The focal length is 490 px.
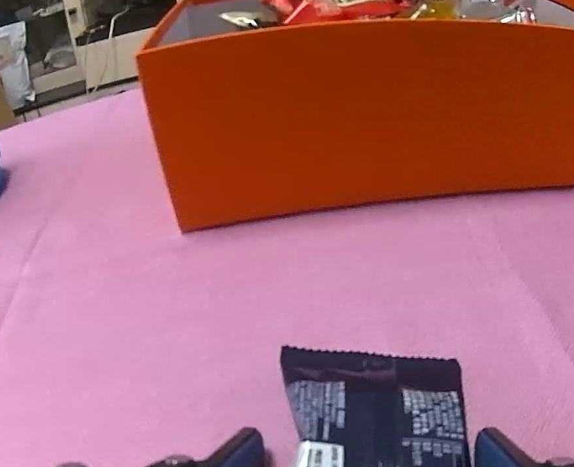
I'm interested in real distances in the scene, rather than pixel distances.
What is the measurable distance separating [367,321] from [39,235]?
0.217 metres

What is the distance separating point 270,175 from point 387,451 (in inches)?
5.90

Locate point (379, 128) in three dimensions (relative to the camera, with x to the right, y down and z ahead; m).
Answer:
(0.043, -0.051, 0.230)

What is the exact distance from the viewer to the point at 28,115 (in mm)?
1491

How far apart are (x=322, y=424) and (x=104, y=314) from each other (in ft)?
0.421

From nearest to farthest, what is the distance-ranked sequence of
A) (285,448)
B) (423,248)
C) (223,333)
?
1. (285,448)
2. (223,333)
3. (423,248)

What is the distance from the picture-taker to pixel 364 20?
0.197m

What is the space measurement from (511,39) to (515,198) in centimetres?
9.5

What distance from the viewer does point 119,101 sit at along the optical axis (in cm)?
45.4

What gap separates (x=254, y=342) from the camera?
0.195m

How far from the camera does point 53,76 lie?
1.507 metres

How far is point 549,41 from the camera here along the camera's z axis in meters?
0.200

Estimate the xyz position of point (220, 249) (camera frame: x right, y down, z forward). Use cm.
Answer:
(-3.4, 0.7, 24.6)

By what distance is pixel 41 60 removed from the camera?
5.026 ft

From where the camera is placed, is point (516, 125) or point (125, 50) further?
point (125, 50)

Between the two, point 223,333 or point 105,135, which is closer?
point 223,333

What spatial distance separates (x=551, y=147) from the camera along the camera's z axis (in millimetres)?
241
